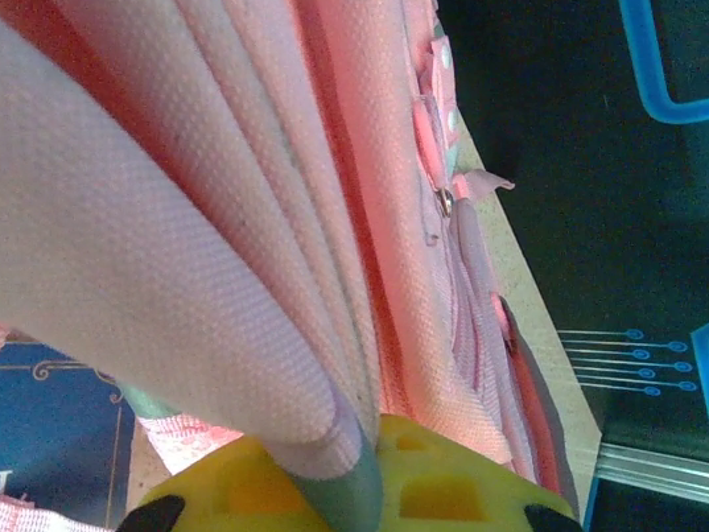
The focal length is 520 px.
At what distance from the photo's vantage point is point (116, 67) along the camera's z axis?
0.06 m

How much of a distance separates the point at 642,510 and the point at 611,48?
638mm

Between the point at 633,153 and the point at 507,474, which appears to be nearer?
the point at 507,474

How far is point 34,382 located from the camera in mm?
183

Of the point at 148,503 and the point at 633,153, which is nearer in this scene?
the point at 148,503

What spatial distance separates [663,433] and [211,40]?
80.2 centimetres

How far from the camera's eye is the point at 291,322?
62 millimetres

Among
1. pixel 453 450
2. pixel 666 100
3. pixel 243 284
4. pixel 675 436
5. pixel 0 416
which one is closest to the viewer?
pixel 243 284

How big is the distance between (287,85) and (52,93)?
1.17 inches

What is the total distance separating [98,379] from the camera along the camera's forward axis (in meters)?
0.20

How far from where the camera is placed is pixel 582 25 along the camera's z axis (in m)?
0.37

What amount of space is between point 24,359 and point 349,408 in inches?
6.59

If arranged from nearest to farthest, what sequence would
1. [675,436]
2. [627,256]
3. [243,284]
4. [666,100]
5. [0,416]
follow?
[243,284], [0,416], [666,100], [627,256], [675,436]

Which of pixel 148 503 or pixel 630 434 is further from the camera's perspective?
pixel 630 434

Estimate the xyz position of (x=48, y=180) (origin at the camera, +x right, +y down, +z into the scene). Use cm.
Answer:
(-2.8, -0.8, 4.6)

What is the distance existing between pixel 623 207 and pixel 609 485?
1.603 ft

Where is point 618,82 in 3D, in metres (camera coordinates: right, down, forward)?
(0.199, -0.138, 0.385)

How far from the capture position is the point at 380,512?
6.1 centimetres

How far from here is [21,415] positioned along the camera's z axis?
0.592ft

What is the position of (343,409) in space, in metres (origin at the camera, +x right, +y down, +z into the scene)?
(-0.001, 0.017, 0.061)

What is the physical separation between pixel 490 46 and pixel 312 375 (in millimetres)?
413

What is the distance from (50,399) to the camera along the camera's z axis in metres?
0.19

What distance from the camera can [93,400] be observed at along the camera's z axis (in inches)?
7.80
